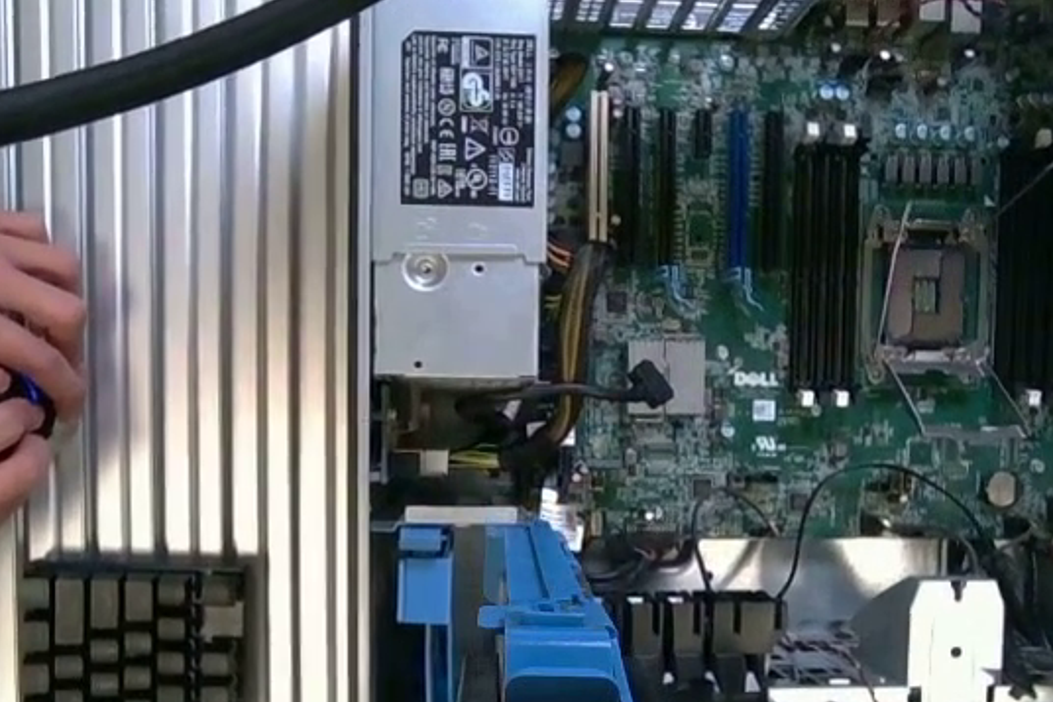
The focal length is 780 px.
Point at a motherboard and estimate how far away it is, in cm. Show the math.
Location: (833, 278)
Endpoints: (813, 40), (813, 486)
Apparent span = 486 - 40 = 446 px
Real span ~ 25.8 cm
Depth = focal length * real span / apparent span = 780 * 25.8 / 446 = 45.1 cm
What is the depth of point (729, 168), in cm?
44.1
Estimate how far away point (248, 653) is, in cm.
46.2
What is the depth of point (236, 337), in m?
0.457
